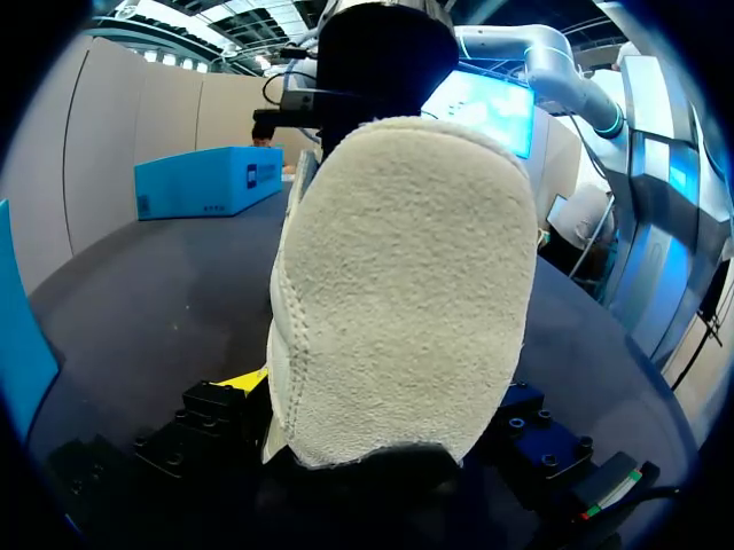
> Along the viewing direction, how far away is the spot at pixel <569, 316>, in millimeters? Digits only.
218
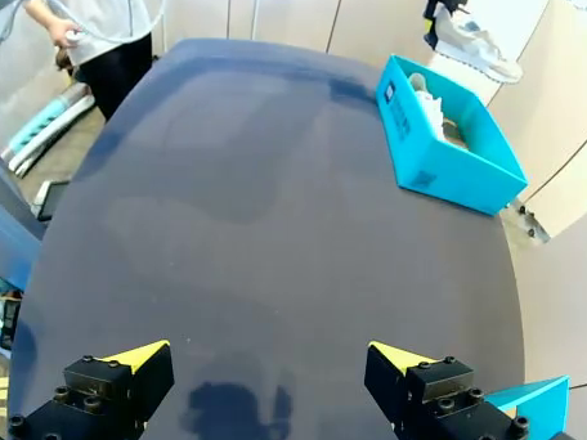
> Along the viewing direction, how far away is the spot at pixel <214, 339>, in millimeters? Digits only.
315
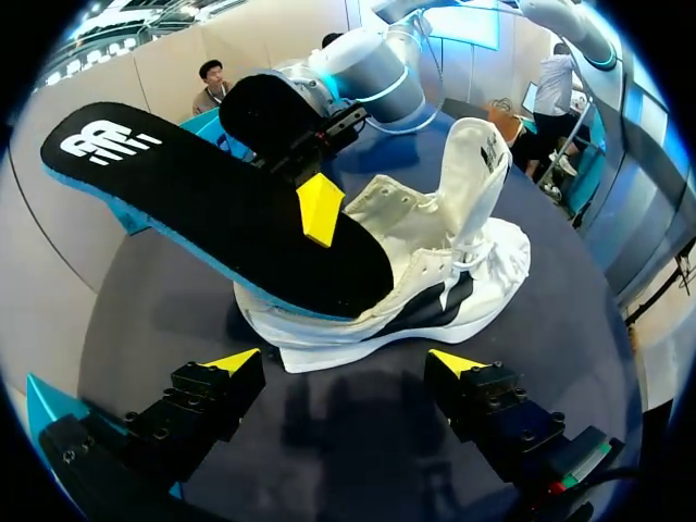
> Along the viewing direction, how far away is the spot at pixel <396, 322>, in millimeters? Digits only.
151
